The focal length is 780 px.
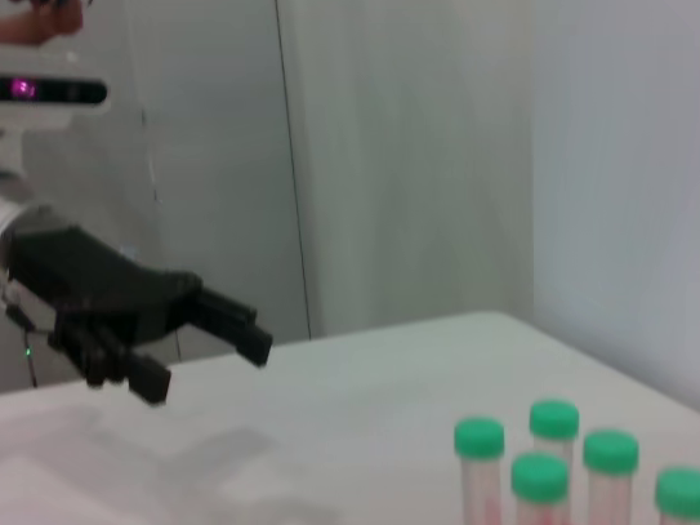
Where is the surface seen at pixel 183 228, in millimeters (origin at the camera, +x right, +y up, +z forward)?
(-346, 70, 1644)

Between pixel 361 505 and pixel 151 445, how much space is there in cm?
19.7

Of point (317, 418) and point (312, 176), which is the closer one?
point (317, 418)

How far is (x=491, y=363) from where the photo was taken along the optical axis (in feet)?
2.518

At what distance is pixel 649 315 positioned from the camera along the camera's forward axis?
0.677 meters

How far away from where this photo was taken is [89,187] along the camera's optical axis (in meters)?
1.590

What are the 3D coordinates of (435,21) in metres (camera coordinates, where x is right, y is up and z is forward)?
(0.108, 0.307, 0.995)

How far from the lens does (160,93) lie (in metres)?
1.599

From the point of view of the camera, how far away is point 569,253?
77.9cm

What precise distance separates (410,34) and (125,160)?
2.511ft

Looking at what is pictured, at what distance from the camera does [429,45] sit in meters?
1.015

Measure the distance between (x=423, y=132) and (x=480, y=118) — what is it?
0.513 feet

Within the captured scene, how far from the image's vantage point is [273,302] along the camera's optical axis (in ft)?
5.563

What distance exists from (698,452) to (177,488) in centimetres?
38.0

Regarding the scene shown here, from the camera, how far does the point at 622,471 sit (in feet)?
0.983

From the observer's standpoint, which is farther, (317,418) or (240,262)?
(240,262)

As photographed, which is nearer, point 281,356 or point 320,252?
point 281,356
